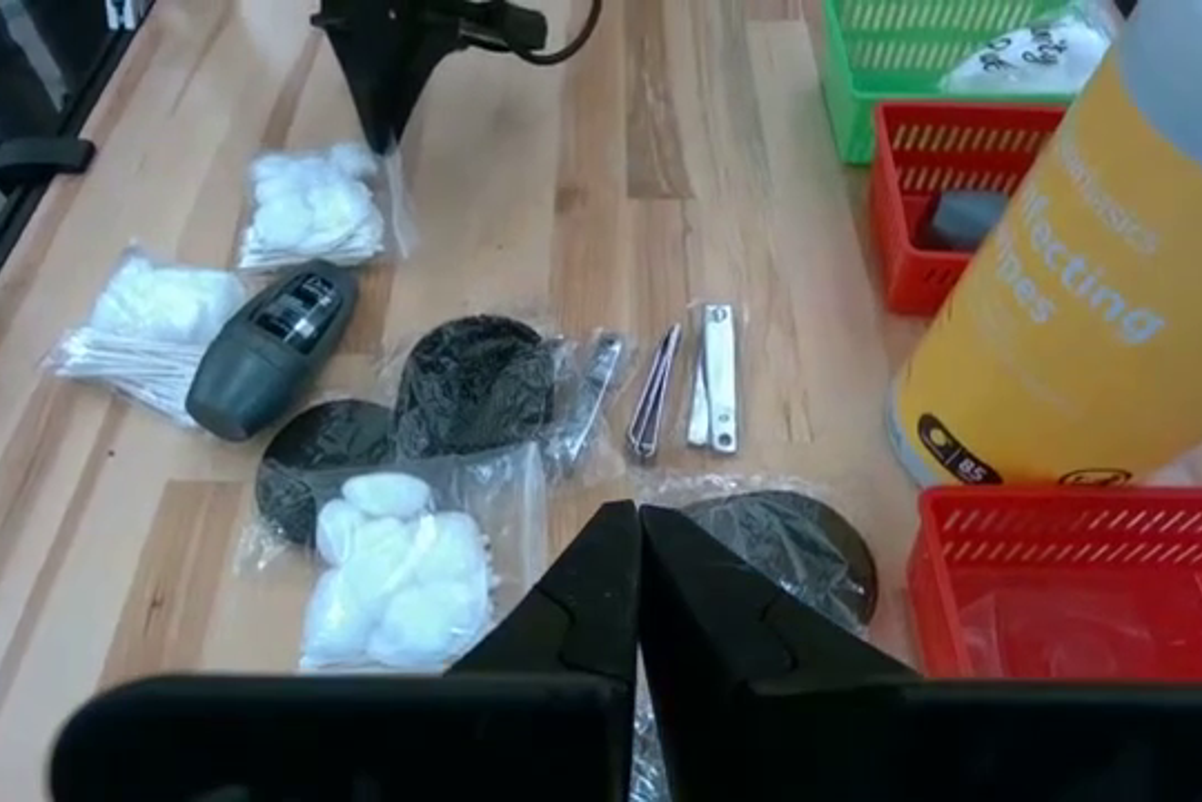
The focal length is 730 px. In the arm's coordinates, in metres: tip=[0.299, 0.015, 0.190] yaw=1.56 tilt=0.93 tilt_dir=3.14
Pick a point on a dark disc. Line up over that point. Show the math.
Dark disc: pixel (332, 437)
Spot straight below the gripper: (606, 737)
Offset right in the image: about -0.126 m
Offset up in the image: about 0.131 m
Image right, in the arm's axes = (cos(yaw), sin(yaw)) = (cos(1.56), sin(1.56)) = (0.011, 1.000)
Image up, in the arm's axes = (-sin(yaw), cos(yaw)) = (-1.000, 0.011)
Move = offset right * image right + offset up * image up = -0.126 * (0.011, 1.000) + 0.131 * (-1.000, 0.011) = (-0.132, -0.125) m
Target = tip + move = (0.299, 0.015) + (-0.132, -0.125) = (0.167, -0.110) m
Length of the move = sqrt((-0.132)^2 + (-0.125)^2) = 0.182 m
Lined up before the move (within 0.02 m)? 0.182 >= 0.02, so no
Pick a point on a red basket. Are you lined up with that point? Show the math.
Red basket: pixel (956, 145)
Spot straight below the gripper: (606, 737)
Offset right in the image: about 0.200 m
Offset up in the image: about 0.294 m
Image right, in the arm's axes = (cos(yaw), sin(yaw)) = (cos(1.56), sin(1.56)) = (0.011, 1.000)
Image up, in the arm's axes = (-sin(yaw), cos(yaw)) = (-1.000, 0.011)
Move = offset right * image right + offset up * image up = 0.200 * (0.011, 1.000) + 0.294 * (-1.000, 0.011) = (-0.292, 0.203) m
Target = tip + move = (0.299, 0.015) + (-0.292, 0.203) = (0.007, 0.218) m
Length of the move = sqrt((-0.292)^2 + 0.203^2) = 0.356 m
Lined up (within 0.02 m)? 0.356 >= 0.02, so no
